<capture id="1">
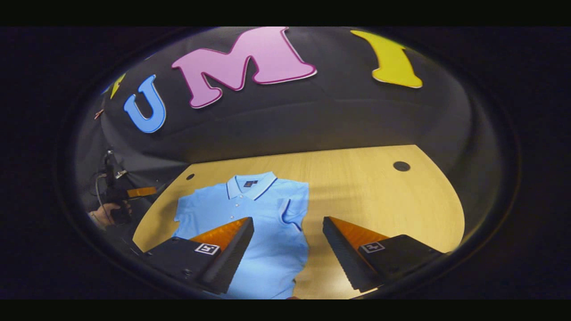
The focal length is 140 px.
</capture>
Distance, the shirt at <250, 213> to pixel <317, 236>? About 18.2 cm.
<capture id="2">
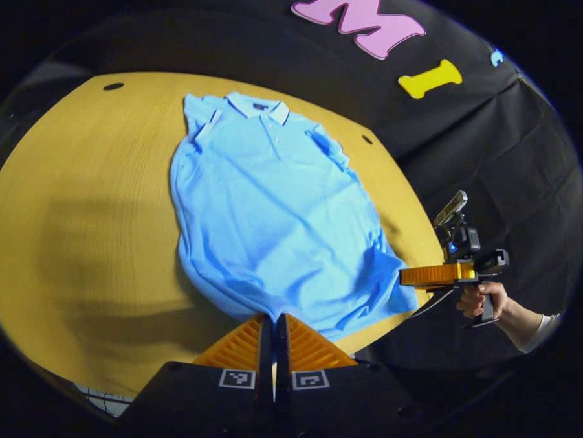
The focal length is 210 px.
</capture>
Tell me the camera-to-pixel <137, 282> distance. About 15.7 cm.
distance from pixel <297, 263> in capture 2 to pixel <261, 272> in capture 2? About 5.5 cm.
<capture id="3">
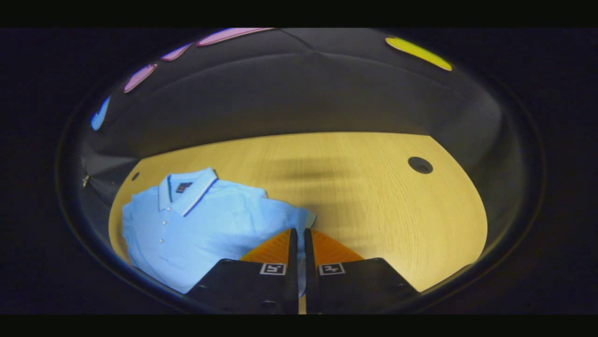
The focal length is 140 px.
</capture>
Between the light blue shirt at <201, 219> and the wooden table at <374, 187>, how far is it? About 27.4 cm.
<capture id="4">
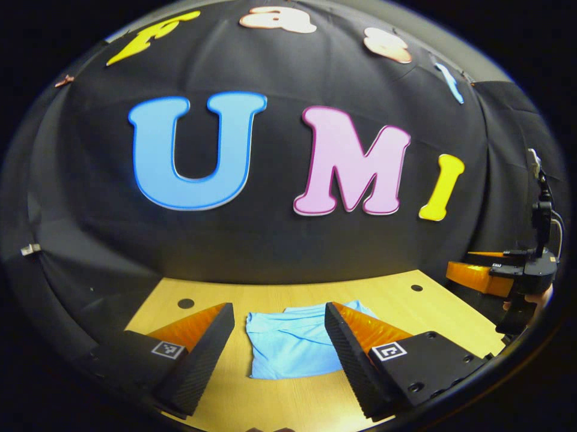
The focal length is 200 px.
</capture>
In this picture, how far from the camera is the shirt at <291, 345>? About 40.2 cm.
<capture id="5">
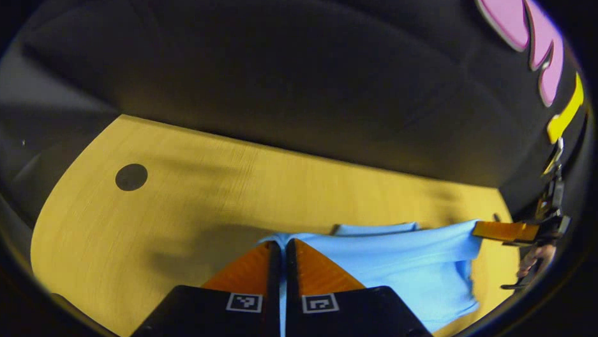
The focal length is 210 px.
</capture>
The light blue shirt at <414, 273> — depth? About 23.4 cm.
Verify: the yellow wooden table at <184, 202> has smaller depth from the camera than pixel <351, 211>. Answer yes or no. Yes.
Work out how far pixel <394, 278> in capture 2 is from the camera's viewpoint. About 29.3 cm.
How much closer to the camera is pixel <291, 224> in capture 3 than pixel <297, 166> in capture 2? 22.5 cm.
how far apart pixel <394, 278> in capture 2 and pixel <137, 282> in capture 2 About 34.7 cm.
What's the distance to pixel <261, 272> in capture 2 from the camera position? About 23.5 cm.
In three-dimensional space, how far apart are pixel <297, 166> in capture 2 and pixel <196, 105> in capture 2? About 26.5 cm.
